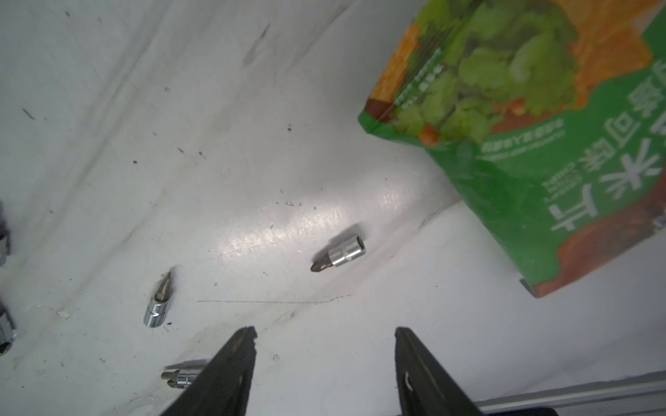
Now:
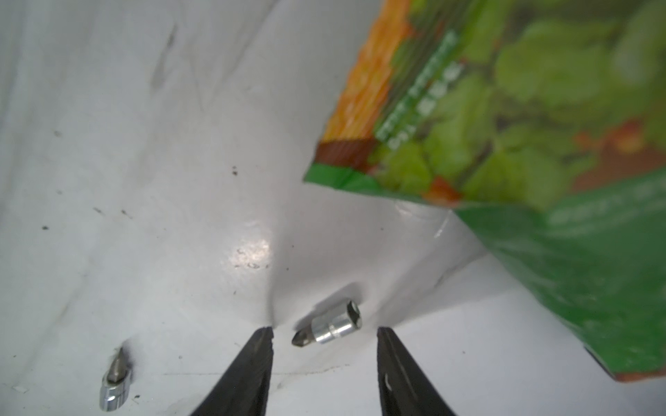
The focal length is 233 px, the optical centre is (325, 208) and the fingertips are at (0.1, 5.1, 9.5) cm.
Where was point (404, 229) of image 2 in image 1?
[402, 180]
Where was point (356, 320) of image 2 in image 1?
[363, 249]
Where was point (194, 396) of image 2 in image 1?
[219, 324]
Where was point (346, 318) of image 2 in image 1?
[356, 245]
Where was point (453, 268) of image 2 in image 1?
[433, 214]
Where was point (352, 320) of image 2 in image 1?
[361, 247]
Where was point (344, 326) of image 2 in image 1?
[355, 251]
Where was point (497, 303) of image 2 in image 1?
[462, 244]
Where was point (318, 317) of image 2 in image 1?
[333, 248]
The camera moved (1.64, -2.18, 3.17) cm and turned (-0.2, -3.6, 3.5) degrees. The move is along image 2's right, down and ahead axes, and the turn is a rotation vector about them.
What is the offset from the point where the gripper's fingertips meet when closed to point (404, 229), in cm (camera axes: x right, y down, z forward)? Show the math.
Same point in image 1: (402, 180)
Lens distortion: small
Without the rotation = (402, 180) rotated by (0.2, 3.6, -3.5) degrees = (417, 173)
Disparity in y = 173 - 229 = -56 px
Pixels from centre = 173 - 208 = -35 px
Depth = (focal length * move down - pixels from centre * move ahead) / disparity = (233 * (-2.18) - (-35) * 3.17) / (-56) = (-507.94 - (-110.95)) / (-56) = -396.99 / (-56) = 7.1 cm
Right of the camera = (x - centre x) * depth / focal length = (404 - 325) * 7.1 / 233 = 2.4 cm
Down from the camera = (y - centre y) * depth / focal length = (229 - 208) * 7.1 / 233 = 0.6 cm
From the fingertips = (right, down, depth) - fingertips = (2.4, 0.6, 7.1) - (0.1, 5.1, 9.5) = (2.3, -4.5, -2.4) cm
Is that point where the fingertips would close? no
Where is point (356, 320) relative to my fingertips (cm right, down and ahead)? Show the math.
Same point in image 1: (363, 249)
Lens distortion: small
Without the rotation = (363, 249) rotated by (0.2, 3.6, -3.5) degrees = (381, 246)
Disparity in y = 246 - 320 = -74 px
Pixels from centre = 246 - 208 = 38 px
Depth = (focal length * move down - pixels from centre * move ahead) / disparity = (233 * (-2.18) - 38 * 3.17) / (-74) = (-507.94 - 120.46) / (-74) = -628.4 / (-74) = 8.5 cm
Right of the camera: about 1.1 cm
Down from the camera: about 3.8 cm
From the fingertips = (right, down, depth) - fingertips = (1.1, 3.8, 8.5) - (0.1, 5.1, 9.5) = (1.0, -1.3, -1.0) cm
Is that point where the fingertips would close? maybe
